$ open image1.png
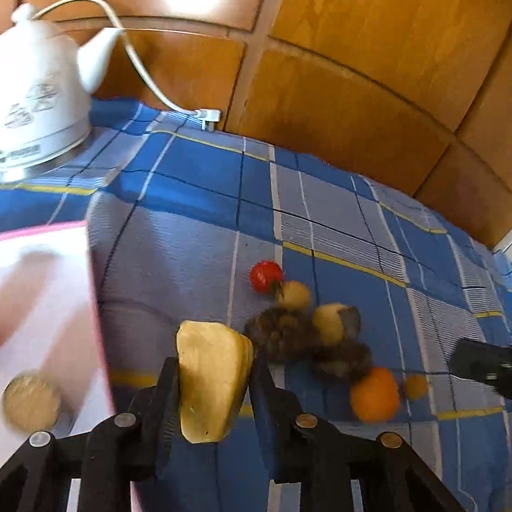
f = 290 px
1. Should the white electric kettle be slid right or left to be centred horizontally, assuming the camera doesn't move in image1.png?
Right.
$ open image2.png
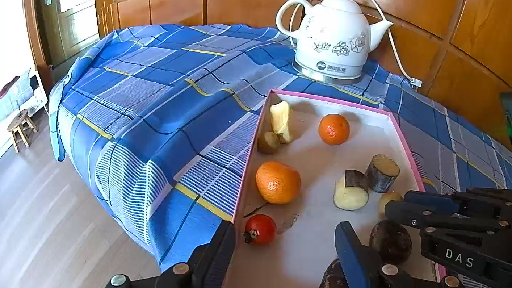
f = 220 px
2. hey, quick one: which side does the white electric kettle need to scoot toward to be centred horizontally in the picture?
Left.
